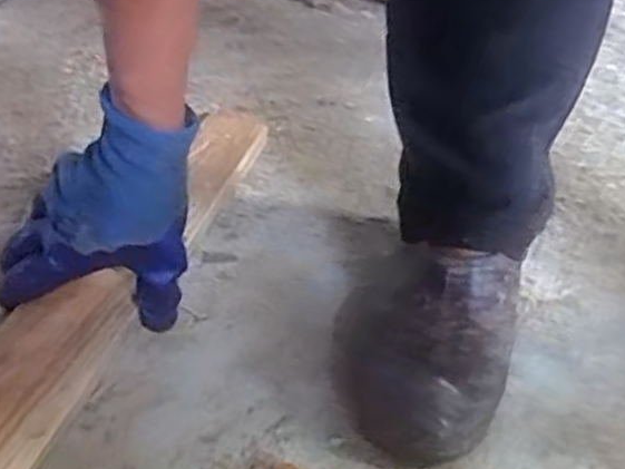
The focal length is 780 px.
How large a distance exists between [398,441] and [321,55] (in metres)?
0.539

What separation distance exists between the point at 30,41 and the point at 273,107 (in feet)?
0.989

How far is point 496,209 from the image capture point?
1.513 feet

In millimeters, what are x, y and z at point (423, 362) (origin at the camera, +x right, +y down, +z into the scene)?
(62, 73, 441)

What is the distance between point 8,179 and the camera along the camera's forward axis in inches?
24.21

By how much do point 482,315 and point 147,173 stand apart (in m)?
0.203

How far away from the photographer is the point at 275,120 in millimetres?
727

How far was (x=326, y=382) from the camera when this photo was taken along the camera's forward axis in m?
0.457

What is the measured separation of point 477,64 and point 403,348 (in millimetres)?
159

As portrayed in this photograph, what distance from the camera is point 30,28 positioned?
867 millimetres

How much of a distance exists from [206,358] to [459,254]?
0.162 meters

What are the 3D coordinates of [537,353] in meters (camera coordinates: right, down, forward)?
(0.138, 0.075, 0.495)

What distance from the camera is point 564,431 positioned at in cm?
44.5

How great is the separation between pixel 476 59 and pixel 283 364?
202mm

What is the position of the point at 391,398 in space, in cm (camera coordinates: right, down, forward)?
(4.3, 9.2, 43.6)

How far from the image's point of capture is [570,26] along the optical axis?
0.435 metres

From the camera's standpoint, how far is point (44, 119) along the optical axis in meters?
0.710

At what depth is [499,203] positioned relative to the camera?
46.0cm
